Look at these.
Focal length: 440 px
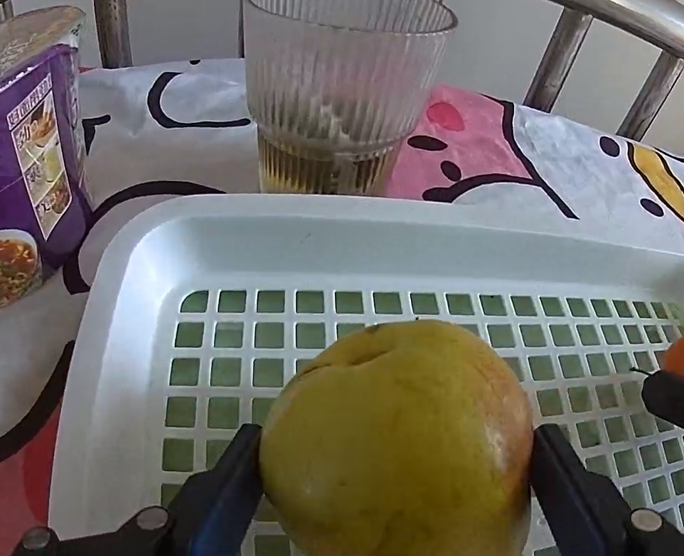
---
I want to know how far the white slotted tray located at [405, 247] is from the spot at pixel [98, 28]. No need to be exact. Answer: About 0.36 m apart.
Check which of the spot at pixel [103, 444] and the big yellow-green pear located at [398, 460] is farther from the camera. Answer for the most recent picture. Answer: The spot at pixel [103, 444] is the farther one.
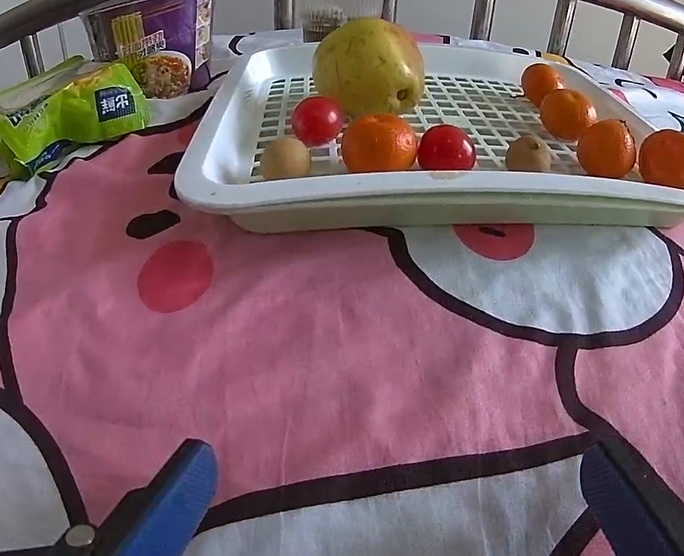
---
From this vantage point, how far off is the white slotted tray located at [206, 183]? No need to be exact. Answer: Somewhere near 0.18 m.
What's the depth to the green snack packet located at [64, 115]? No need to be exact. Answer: That's 0.26 m.
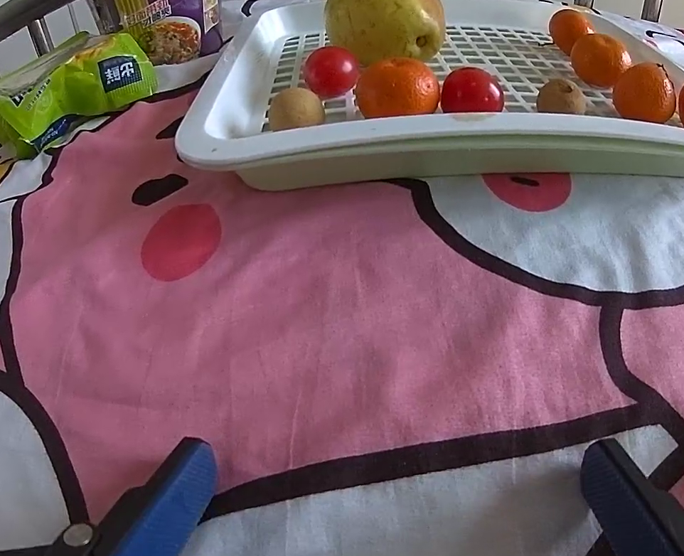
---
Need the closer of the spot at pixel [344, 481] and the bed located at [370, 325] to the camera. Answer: The spot at pixel [344, 481] is the nearer one.
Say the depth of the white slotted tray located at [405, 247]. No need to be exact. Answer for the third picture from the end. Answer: Approximately 0.18 m.
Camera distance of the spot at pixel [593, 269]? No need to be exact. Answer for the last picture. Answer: I'd say 0.14 m.
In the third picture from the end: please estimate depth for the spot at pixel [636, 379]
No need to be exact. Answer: Somewhere near 0.16 m.
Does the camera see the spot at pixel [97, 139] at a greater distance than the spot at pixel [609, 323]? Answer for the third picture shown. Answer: yes
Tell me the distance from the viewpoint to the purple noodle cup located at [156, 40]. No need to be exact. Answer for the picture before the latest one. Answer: That's 0.30 m.
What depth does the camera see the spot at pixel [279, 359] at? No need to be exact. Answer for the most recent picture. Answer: It's roughly 0.13 m from the lens.
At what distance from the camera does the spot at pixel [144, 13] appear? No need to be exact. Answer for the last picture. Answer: Somewhere near 0.28 m.
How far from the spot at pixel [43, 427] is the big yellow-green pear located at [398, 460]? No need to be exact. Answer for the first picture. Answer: It's about 0.14 m.
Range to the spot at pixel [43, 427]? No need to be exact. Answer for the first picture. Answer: Maybe 0.13 m.
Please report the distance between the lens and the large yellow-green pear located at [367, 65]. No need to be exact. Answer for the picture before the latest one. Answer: Somewhere near 0.23 m.
